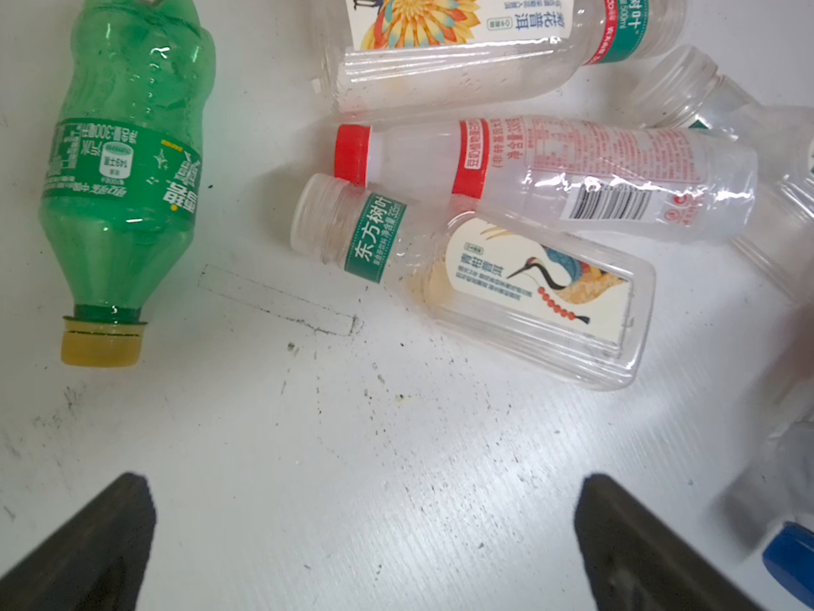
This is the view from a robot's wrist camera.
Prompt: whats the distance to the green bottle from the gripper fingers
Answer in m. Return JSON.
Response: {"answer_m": 0.157}

